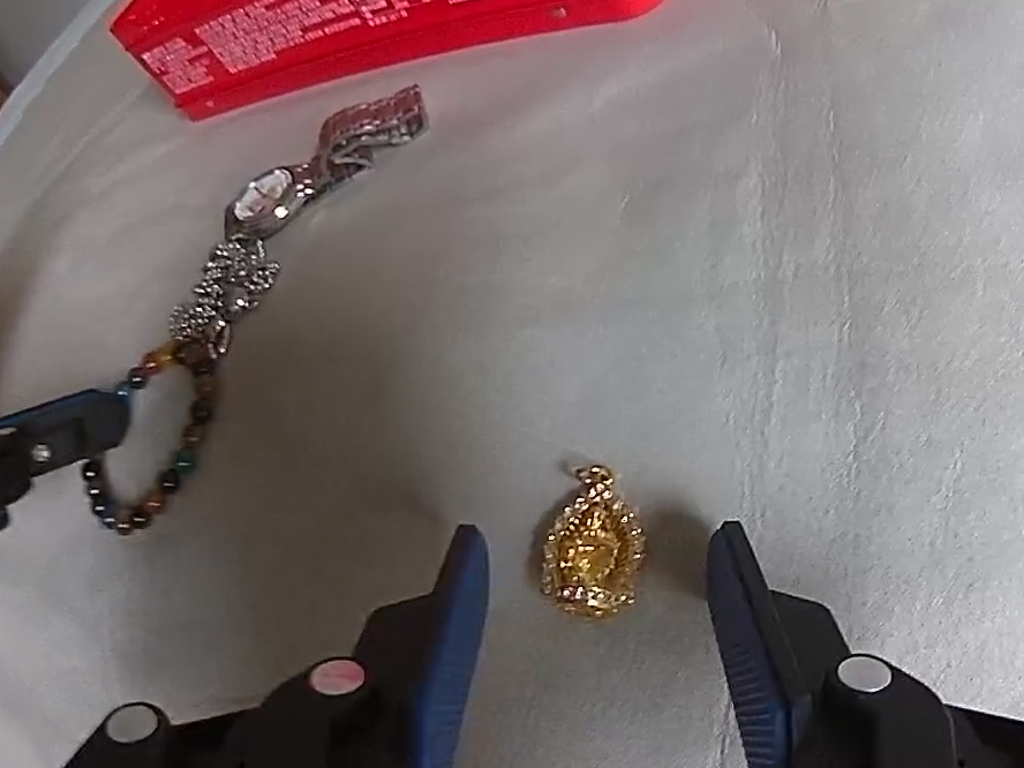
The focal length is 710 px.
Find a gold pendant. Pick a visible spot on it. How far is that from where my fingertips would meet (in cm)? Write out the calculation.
Where the fingertips would meet: pixel (603, 555), depth: about 12.9 cm
Gold pendant: pixel (590, 556), depth: about 13.4 cm
Forward = object depth - fingertip depth = 13.4 - 12.9 = 0.5 cm
Right of the fingertips: about -0.2 cm
Down from the fingertips: about 0.1 cm
Straight-line distance = sqrt(forward^2 + right^2 + down^2) = sqrt(0.5^2 + (-0.2)^2 + 0.1^2) = 0.5 cm
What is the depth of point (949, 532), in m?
0.114
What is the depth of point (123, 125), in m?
0.335
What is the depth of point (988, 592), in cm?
10.7
